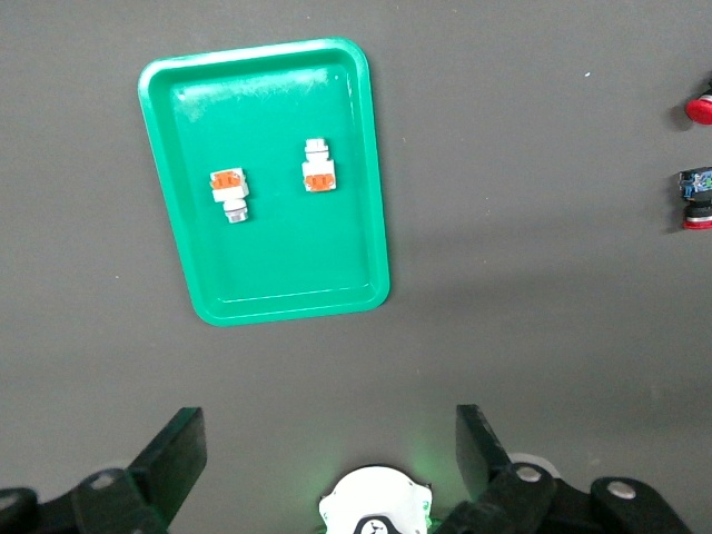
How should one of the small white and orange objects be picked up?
Grip its sides gently and lift upward.
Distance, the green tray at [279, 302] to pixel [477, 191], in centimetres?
30.1
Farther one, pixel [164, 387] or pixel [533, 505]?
pixel [164, 387]
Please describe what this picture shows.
The picture shows a grey surface viewed from above, with a tray containing two small white and orange objects, a white domed device between black gripper fingers at the bottom edge, and red and black items partly visible at the right edge.
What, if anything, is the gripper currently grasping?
Nothing; it appears to be empty.
